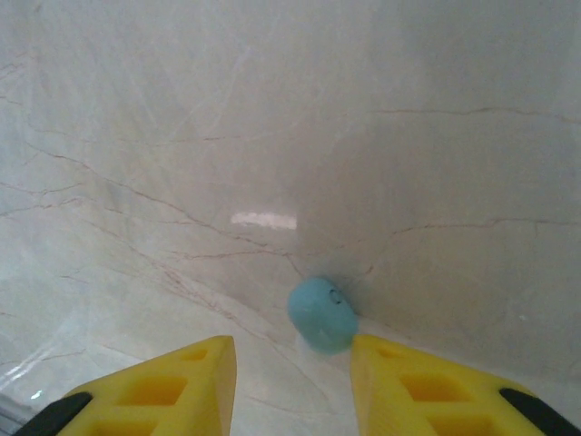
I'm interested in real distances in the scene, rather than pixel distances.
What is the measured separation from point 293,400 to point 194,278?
56 millimetres

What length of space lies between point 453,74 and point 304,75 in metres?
0.03

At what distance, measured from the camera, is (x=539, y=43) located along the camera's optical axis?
0.06 meters

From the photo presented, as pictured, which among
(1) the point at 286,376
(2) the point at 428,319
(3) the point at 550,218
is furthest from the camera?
(1) the point at 286,376

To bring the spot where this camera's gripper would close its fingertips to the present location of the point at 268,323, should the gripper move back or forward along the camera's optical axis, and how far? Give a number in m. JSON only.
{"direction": "forward", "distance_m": 0.024}

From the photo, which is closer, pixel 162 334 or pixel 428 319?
pixel 428 319

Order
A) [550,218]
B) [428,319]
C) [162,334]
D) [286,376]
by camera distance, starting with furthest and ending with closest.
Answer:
[162,334]
[286,376]
[428,319]
[550,218]

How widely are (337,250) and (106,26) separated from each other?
8.5 centimetres

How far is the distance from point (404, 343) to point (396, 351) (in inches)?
0.85

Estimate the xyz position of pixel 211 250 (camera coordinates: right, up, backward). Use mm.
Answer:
(-23, -10, -113)

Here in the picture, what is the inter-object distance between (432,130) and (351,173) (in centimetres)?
2.0

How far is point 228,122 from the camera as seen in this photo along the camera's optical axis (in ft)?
0.30

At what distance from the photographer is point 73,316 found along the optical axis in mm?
169

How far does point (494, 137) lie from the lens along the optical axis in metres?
0.07

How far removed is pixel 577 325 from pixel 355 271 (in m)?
0.05

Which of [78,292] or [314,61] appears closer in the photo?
[314,61]

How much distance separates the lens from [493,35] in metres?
0.06

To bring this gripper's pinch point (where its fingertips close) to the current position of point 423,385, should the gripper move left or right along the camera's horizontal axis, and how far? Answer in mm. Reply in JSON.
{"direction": "right", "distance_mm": 26}

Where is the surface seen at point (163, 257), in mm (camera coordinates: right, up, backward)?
(-43, -13, -124)

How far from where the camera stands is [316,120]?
8.2 cm

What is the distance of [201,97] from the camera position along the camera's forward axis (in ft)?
0.30

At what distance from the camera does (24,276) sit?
17.3 cm

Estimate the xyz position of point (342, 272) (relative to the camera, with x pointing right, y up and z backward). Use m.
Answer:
(0.015, -0.014, -0.096)

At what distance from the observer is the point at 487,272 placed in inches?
3.16

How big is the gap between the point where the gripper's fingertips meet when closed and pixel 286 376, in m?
0.04

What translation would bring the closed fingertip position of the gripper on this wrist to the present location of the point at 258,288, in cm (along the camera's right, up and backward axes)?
(-1.0, 1.3, -1.9)

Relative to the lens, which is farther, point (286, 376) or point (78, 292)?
point (78, 292)
